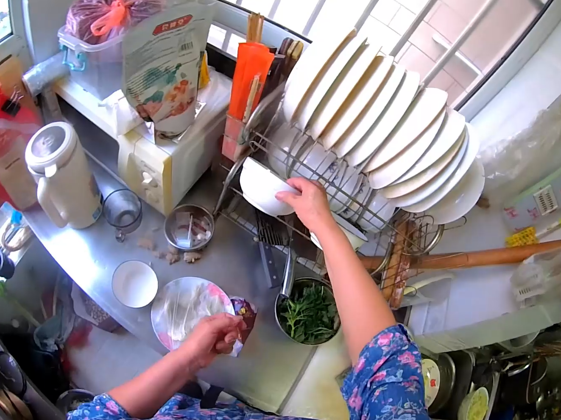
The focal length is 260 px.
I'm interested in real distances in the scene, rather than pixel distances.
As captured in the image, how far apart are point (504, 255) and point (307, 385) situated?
0.605m

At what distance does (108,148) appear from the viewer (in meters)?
0.646

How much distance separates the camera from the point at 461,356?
81.0cm

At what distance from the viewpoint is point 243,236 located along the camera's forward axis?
30.61 inches

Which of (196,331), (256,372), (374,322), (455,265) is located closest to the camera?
(374,322)

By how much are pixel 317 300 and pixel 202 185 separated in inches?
17.78

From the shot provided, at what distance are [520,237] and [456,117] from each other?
0.390 m

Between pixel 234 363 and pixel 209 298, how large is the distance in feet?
0.748

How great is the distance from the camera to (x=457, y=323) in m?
0.596

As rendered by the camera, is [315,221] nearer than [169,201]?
Yes

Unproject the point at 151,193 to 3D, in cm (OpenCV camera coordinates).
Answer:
(-30.6, -3.5, 56.6)

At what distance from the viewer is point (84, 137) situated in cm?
65.5

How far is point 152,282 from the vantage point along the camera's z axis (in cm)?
54.4

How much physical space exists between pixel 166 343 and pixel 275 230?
41.2cm

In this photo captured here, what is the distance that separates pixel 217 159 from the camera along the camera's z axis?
0.719m

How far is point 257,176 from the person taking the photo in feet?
1.657

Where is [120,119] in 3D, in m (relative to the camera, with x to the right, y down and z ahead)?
(-0.299, -0.164, 0.398)

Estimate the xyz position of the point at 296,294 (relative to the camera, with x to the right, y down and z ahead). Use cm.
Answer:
(4.0, 21.2, 62.8)

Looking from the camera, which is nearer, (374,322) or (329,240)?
(374,322)

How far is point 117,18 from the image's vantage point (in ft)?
1.053

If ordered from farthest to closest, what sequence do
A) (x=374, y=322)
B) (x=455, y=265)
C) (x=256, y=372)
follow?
(x=256, y=372) → (x=455, y=265) → (x=374, y=322)

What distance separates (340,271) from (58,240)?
78.2 centimetres
